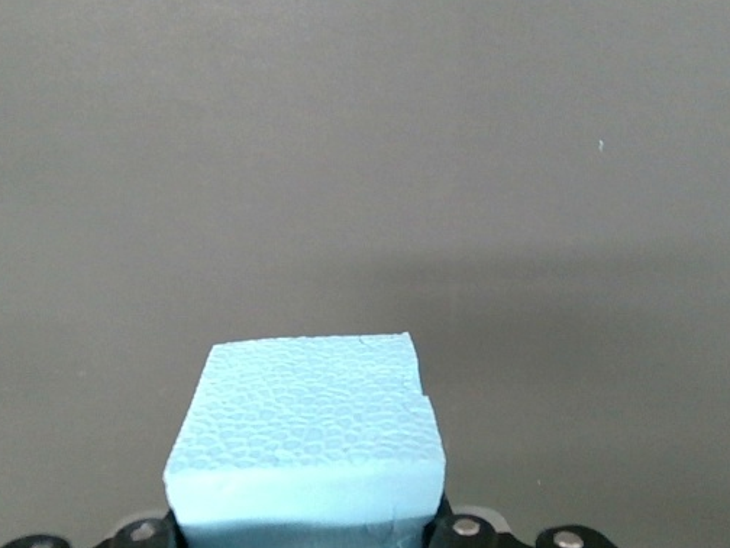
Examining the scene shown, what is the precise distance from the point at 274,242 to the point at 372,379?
40.2 centimetres

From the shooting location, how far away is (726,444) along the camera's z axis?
61.5cm

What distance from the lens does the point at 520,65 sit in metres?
0.497

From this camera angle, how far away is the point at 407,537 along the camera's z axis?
0.120m

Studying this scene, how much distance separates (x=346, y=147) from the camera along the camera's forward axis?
51.0cm

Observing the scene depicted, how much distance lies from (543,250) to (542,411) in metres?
0.176

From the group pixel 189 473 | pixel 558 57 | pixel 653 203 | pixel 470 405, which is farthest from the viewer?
pixel 470 405

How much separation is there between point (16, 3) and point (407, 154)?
0.352 m

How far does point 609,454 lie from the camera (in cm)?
61.2

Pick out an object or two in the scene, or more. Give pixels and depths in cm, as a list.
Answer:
- blue block [307, 424]: 12.6 cm

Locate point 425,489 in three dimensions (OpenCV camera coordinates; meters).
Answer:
(0.013, 0.045, 0.116)

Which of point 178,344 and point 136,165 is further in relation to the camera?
point 178,344

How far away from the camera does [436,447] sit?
0.385 feet

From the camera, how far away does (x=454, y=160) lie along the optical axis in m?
0.517

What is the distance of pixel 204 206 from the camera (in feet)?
1.701

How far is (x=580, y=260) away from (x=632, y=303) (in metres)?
0.074

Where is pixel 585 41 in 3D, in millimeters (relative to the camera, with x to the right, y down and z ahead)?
(192, -202, 494)
